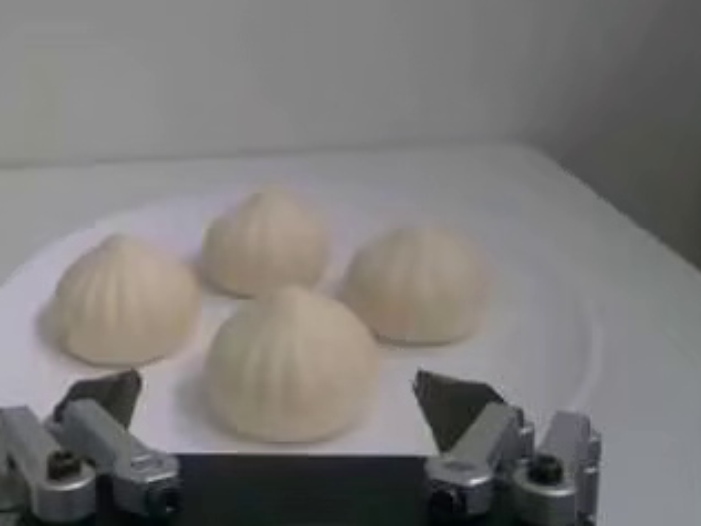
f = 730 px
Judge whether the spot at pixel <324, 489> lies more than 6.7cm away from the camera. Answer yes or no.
yes
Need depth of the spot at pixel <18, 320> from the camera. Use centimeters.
Maybe 38.6cm.
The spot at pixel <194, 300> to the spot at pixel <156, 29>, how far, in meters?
0.333m or so.
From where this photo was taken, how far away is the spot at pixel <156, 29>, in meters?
About 0.612m from the camera.
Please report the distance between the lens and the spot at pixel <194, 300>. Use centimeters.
Maybe 38.3cm.
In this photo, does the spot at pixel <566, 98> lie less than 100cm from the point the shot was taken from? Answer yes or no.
yes
